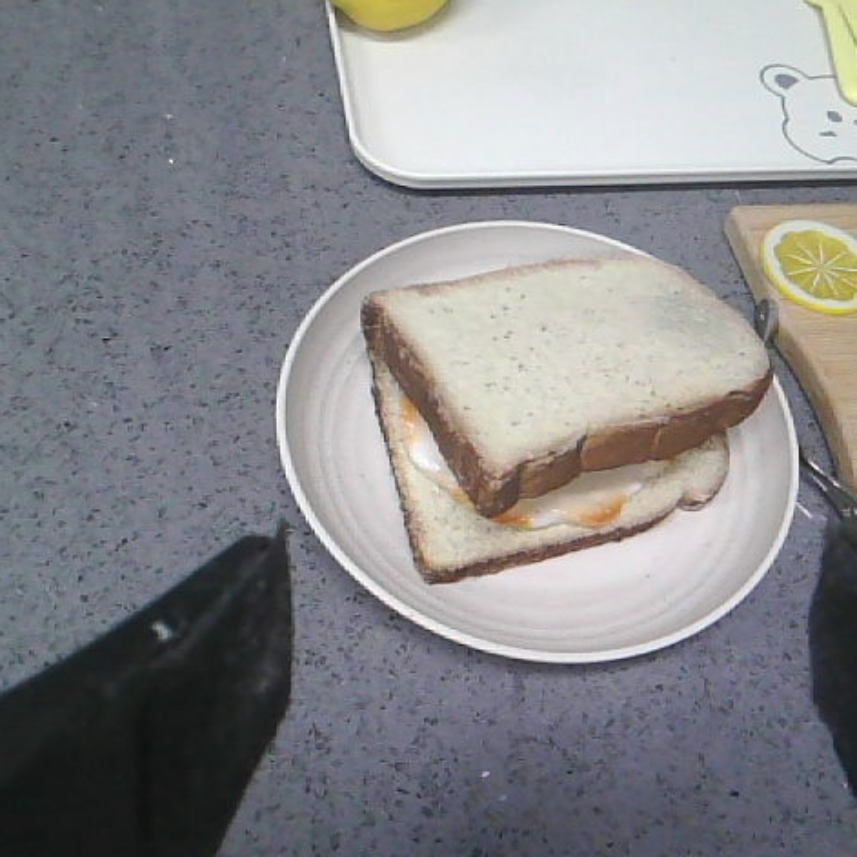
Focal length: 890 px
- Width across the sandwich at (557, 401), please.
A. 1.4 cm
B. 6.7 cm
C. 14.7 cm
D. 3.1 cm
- C.
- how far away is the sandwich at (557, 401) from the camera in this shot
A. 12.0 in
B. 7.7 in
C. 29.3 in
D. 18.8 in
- A.
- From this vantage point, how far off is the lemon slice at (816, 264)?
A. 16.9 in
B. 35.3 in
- A.
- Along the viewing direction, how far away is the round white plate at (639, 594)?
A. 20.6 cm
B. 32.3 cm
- B.
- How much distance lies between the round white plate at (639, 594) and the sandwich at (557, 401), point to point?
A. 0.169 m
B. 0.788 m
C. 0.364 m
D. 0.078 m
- D.
